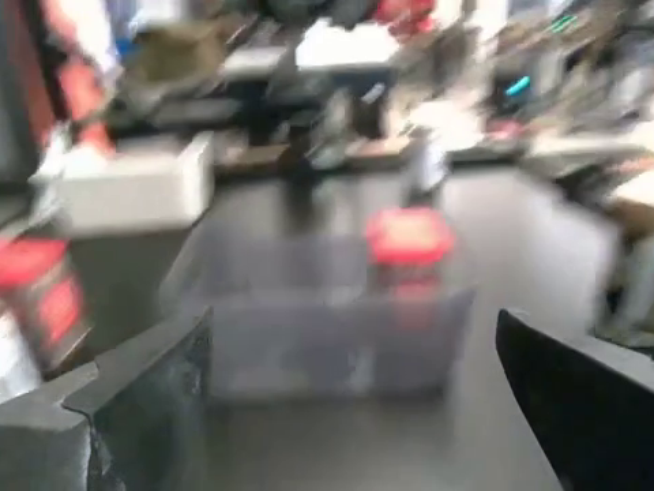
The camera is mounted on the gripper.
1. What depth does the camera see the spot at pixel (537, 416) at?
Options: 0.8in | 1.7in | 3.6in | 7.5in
3.6in
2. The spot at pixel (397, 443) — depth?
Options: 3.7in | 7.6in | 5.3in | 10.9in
10.9in
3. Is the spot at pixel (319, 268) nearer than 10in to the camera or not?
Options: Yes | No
No
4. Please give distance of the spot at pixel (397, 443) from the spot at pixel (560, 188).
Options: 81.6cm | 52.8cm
52.8cm
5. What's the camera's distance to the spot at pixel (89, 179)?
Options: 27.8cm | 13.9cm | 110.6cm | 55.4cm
55.4cm
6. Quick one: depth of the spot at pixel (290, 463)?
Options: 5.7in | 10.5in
10.5in
